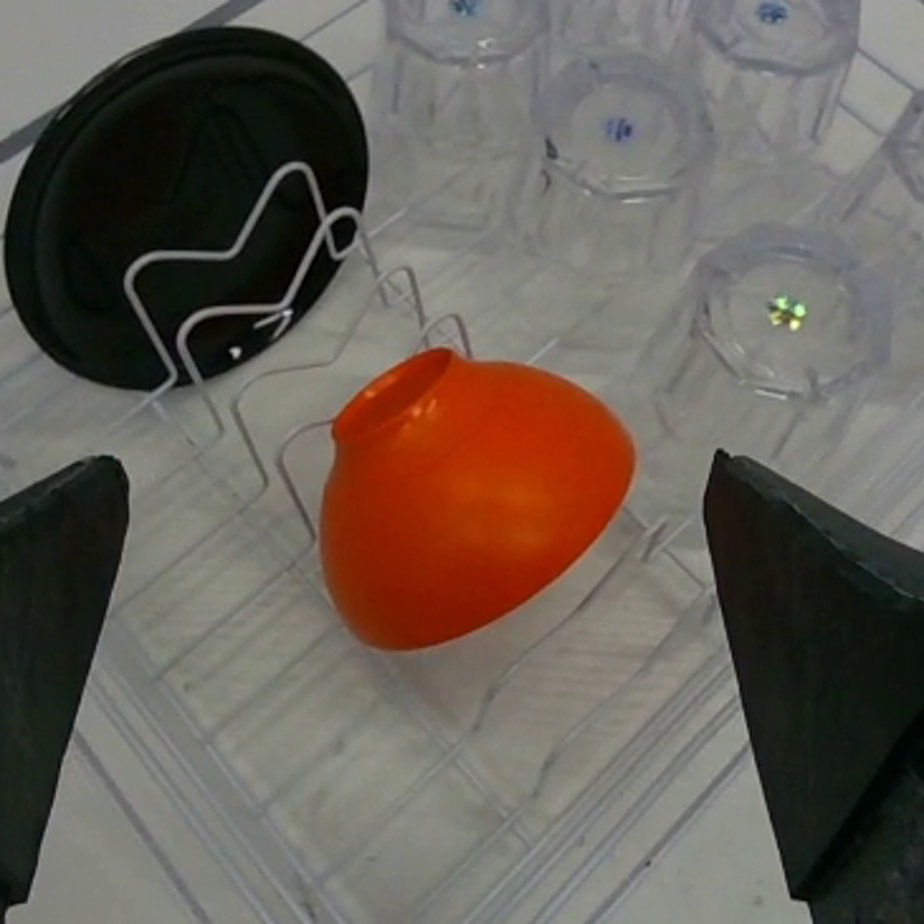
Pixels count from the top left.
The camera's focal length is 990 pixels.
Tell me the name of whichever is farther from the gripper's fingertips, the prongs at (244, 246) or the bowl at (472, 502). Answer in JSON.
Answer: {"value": "prongs"}
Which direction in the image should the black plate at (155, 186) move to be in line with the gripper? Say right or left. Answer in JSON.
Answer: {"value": "right"}
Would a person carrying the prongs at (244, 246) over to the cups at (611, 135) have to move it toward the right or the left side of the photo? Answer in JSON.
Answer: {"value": "right"}
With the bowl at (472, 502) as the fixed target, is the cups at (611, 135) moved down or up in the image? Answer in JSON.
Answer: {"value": "down"}
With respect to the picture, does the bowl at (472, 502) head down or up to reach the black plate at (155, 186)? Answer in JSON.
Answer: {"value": "up"}
